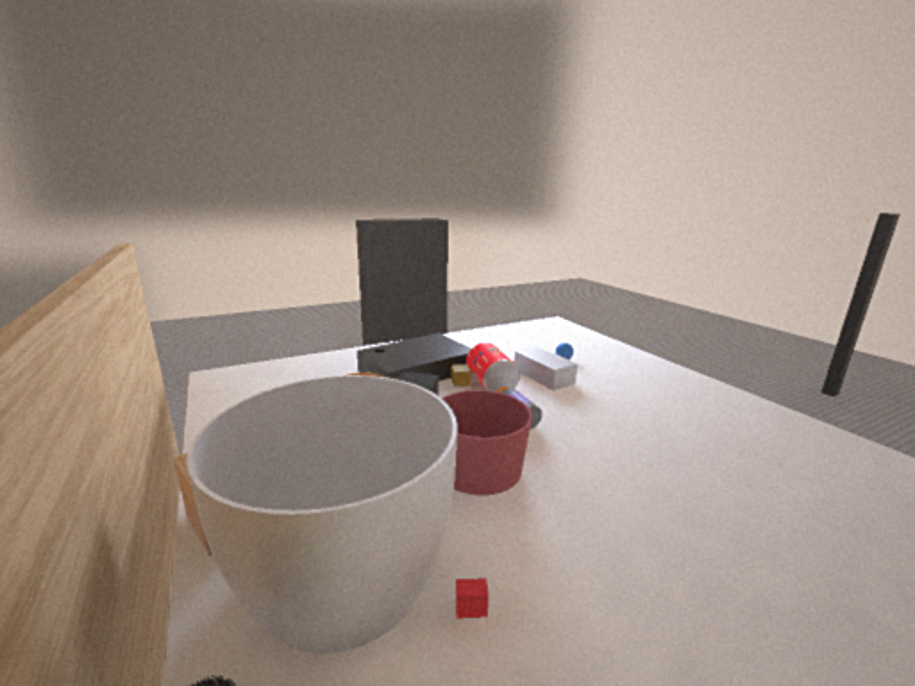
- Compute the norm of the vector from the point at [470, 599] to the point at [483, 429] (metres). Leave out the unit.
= 0.290
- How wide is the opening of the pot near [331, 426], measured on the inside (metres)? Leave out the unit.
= 0.215
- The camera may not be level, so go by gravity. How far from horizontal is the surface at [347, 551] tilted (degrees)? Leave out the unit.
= 88
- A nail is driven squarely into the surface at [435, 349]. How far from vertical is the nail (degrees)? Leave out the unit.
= 0
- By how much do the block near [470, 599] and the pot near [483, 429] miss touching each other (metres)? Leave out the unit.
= 0.148
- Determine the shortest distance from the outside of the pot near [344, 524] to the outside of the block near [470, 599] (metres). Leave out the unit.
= 0.023
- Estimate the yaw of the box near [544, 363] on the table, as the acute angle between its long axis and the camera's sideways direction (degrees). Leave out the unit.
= 58
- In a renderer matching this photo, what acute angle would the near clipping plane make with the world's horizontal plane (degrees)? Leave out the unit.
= 70
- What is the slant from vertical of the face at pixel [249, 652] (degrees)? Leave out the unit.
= 90
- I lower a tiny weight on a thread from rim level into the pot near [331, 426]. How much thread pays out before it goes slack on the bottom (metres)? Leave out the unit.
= 0.169
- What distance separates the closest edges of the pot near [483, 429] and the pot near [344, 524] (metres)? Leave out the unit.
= 0.060
